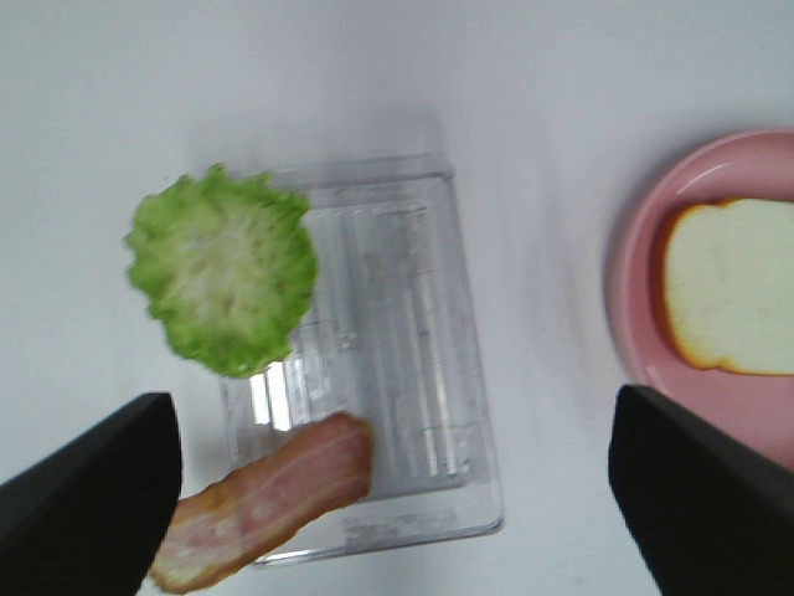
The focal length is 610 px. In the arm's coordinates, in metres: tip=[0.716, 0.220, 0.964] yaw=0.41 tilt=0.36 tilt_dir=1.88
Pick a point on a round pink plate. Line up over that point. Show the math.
Round pink plate: pixel (746, 164)
Where the gripper would land: (369, 322)
Gap right in the image: about 0.221 m
Gap up in the image: about 0.098 m
Image right, in the arm's axes = (cos(yaw), sin(yaw)) = (cos(0.41), sin(0.41)) = (0.917, 0.399)
Image up, in the arm's axes = (-sin(yaw), cos(yaw)) = (-0.399, 0.917)
Move = gap right * image right + gap up * image up = 0.221 * (0.917, 0.399) + 0.098 * (-0.399, 0.917) = (0.164, 0.178) m
Target = tip + move = (0.716, 0.220) + (0.164, 0.178) = (0.880, 0.398) m
Length of the move = sqrt(0.164^2 + 0.178^2) = 0.242 m
Lined up already (within 0.02 m)? 0.242 >= 0.02, so no
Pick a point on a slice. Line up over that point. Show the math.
Slice: pixel (728, 251)
Where the gripper would land: (369, 322)
Gap right in the image: about 0.202 m
Gap up in the image: about 0.045 m
Image right, in the arm's axes = (cos(yaw), sin(yaw)) = (cos(0.41), sin(0.41)) = (0.917, 0.399)
Image up, in the arm's axes = (-sin(yaw), cos(yaw)) = (-0.399, 0.917)
Move = gap right * image right + gap up * image up = 0.202 * (0.917, 0.399) + 0.045 * (-0.399, 0.917) = (0.167, 0.122) m
Target = tip + move = (0.716, 0.220) + (0.167, 0.122) = (0.883, 0.342) m
Length of the move = sqrt(0.167^2 + 0.122^2) = 0.207 m
Lined up already (within 0.02 m)? 0.207 >= 0.02, so no
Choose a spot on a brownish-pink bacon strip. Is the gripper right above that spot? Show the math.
Brownish-pink bacon strip: pixel (246, 514)
Where the gripper would land: (369, 322)
Gap right in the image: about -0.058 m
Gap up in the image: about -0.088 m
Image right, in the arm's axes = (cos(yaw), sin(yaw)) = (cos(0.41), sin(0.41)) = (0.917, 0.399)
Image up, in the arm's axes = (-sin(yaw), cos(yaw)) = (-0.399, 0.917)
Move = gap right * image right + gap up * image up = -0.058 * (0.917, 0.399) + (-0.088) * (-0.399, 0.917) = (-0.018, -0.104) m
Target = tip + move = (0.716, 0.220) + (-0.018, -0.104) = (0.698, 0.116) m
Length of the move = sqrt((-0.018)^2 + (-0.104)^2) = 0.106 m
Lined up (within 0.02 m)? 0.106 >= 0.02, so no
